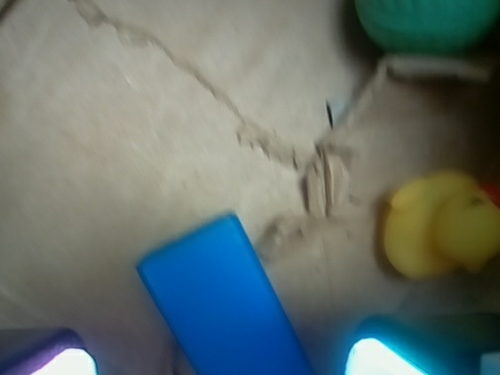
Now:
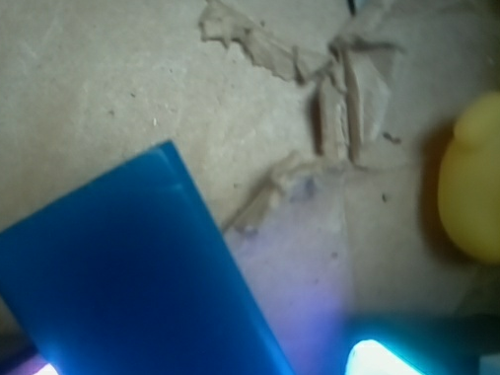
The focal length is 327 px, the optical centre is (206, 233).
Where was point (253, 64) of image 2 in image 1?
[269, 157]
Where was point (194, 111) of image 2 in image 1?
[233, 185]
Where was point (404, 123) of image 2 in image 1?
[362, 192]
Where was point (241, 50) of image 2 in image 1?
[261, 149]
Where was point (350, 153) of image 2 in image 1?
[326, 210]
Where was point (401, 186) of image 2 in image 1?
[360, 230]
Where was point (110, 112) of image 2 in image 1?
[184, 185]
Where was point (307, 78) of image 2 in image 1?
[300, 166]
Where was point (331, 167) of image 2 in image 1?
[315, 218]
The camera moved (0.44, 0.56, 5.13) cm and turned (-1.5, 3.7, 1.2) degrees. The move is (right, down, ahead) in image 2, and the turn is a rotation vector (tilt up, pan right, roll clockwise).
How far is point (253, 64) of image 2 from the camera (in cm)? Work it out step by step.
Same point in image 1: (269, 157)
Lens distortion: small
With the camera's turn undone = (269, 157) rotated by (1.5, -3.7, -1.2) degrees = (246, 148)
Parallax in y = 148 − 64 = 84 px
Pixels from centre = 148 − 233 = -85 px
Depth = (focal length × move down − pixels from centre × move ahead) / parallax = (327 × 0.56 − (-85) × 5.13) / 84 = (183.12 − (-436.05)) / 84 = 619.17 / 84 = 7.4 cm
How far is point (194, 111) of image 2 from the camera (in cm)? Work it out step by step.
Same point in image 1: (233, 185)
Lens distortion: small
With the camera's turn undone = (233, 185) rotated by (1.5, -3.7, -1.2) degrees = (211, 176)
Parallax in y = 176 − 111 = 65 px
Pixels from centre = 176 − 233 = -57 px
Depth = (focal length × move down − pixels from centre × move ahead) / parallax = (327 × 0.56 − (-57) × 5.13) / 65 = (183.12 − (-292.41)) / 65 = 475.53 / 65 = 7.3 cm
